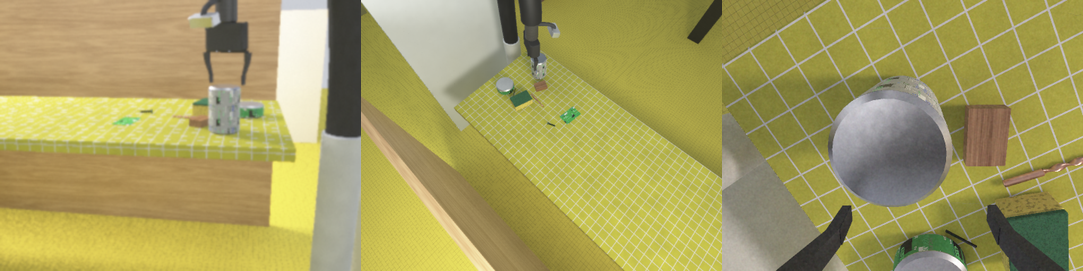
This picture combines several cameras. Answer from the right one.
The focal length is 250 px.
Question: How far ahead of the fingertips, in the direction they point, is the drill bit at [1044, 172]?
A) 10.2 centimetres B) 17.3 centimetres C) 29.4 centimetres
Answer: A) 10.2 centimetres

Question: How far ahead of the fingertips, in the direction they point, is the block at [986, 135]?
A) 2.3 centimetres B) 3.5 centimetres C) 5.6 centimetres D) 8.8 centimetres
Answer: D) 8.8 centimetres

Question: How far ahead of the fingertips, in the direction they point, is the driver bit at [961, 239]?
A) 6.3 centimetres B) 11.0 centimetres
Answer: B) 11.0 centimetres

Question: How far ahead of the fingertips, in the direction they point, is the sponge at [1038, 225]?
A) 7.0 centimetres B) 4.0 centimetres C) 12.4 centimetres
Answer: A) 7.0 centimetres

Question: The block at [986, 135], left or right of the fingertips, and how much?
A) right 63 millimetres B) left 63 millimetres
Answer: A) right 63 millimetres

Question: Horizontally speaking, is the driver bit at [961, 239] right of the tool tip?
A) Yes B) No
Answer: A) Yes

